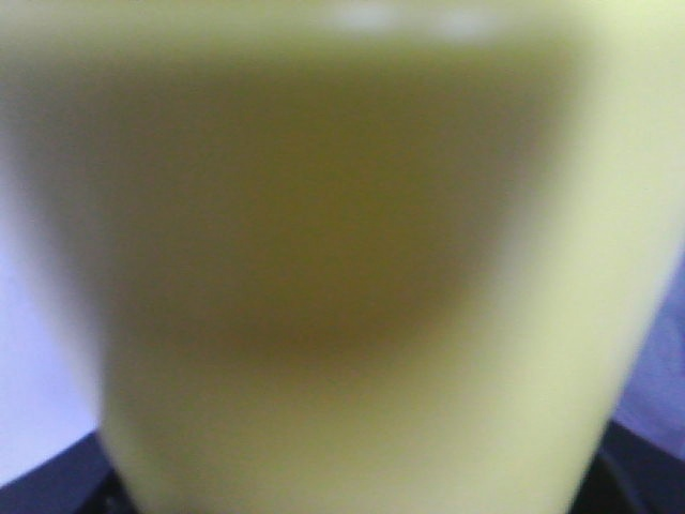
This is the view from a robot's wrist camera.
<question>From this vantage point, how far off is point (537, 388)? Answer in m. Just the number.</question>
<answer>0.113</answer>
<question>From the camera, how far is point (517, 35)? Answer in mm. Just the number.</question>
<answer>95</answer>
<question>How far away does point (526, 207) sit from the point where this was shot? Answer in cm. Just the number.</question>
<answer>10.0</answer>
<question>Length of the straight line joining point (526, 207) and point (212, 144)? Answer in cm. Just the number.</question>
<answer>5.8</answer>
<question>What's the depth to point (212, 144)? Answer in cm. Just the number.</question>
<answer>8.4</answer>
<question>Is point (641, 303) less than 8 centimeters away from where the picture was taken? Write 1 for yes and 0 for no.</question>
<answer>0</answer>
